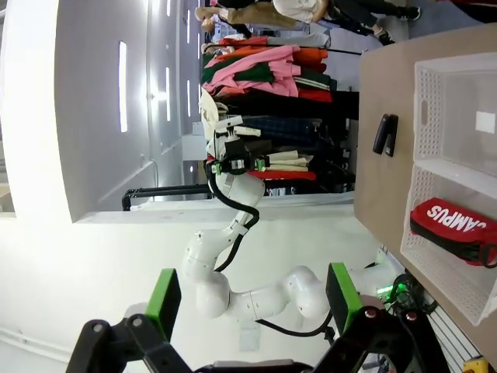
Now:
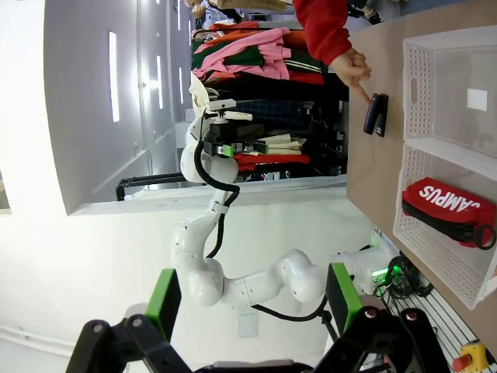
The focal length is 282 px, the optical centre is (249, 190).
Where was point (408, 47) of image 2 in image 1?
[419, 69]
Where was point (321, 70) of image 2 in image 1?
[329, 88]
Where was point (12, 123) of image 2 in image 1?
[20, 128]
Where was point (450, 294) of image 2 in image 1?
[455, 311]
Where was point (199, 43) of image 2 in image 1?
[209, 57]
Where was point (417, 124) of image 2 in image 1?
[426, 146]
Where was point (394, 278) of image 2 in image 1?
[399, 296]
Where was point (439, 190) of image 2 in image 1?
[446, 210]
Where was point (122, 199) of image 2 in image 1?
[128, 209]
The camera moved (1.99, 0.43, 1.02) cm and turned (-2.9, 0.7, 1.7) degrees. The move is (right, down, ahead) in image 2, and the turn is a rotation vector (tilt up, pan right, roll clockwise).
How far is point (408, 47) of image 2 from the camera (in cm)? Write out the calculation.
Match in image 1: (419, 69)
Lens distortion: too large to triangulate
Depth ≈ 44.3 cm
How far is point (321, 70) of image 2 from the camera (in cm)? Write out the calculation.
Match in image 1: (329, 88)
Lens distortion: too large to triangulate
Depth ≈ 166.7 cm
